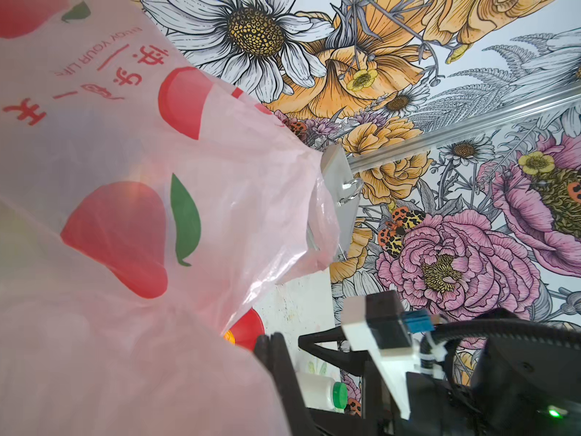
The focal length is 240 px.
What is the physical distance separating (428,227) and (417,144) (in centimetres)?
24.5

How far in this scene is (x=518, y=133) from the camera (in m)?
0.69

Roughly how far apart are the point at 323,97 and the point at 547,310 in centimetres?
68.8

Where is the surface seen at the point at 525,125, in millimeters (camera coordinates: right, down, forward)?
(616, -229, 689)

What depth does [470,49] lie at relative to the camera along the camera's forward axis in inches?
20.11

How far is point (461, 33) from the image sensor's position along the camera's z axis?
0.47m

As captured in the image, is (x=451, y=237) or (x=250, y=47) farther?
(x=451, y=237)

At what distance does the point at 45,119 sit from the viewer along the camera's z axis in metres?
0.10

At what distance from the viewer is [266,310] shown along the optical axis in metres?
0.51

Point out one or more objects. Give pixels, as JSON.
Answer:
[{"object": "pale pink film", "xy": [82, 189]}]

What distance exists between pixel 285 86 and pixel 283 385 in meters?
0.57

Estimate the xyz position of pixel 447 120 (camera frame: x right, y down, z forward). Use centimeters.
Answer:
(44.3, -26.1, 72.8)

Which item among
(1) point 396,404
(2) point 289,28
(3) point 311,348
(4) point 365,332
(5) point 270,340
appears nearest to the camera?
(5) point 270,340

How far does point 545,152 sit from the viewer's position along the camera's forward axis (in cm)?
66.1

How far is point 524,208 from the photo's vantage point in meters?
0.66

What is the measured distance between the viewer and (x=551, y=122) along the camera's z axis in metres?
0.66

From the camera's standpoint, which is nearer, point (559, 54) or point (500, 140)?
point (559, 54)

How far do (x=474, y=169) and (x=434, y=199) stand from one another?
12.3 centimetres
